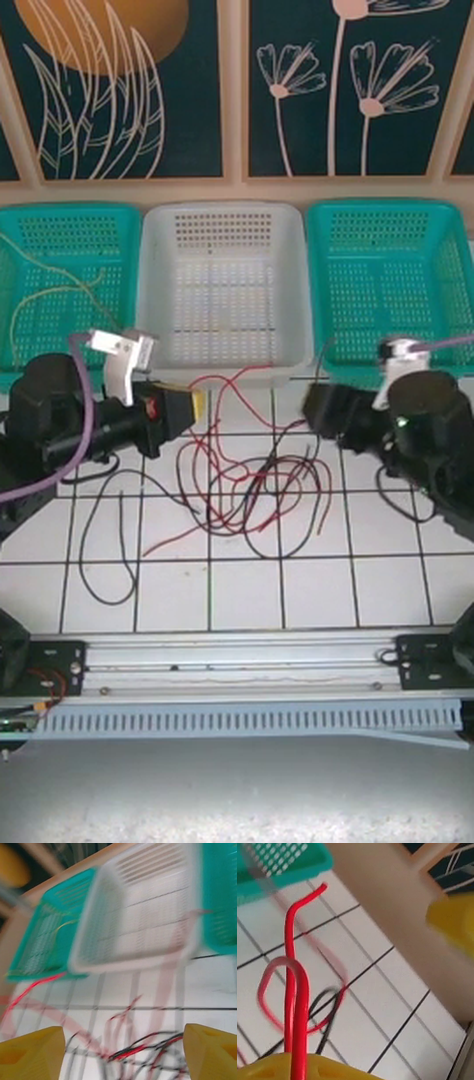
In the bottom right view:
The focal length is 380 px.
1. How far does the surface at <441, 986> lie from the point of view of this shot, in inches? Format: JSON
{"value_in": 31.4}
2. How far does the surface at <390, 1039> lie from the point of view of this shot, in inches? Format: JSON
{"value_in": 22.6}
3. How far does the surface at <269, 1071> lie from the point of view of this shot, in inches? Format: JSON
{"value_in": 3.2}
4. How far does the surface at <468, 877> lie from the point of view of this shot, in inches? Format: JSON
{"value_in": 28.0}
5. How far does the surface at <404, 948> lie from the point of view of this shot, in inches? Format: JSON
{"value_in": 31.6}
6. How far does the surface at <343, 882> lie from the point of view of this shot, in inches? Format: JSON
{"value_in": 31.7}
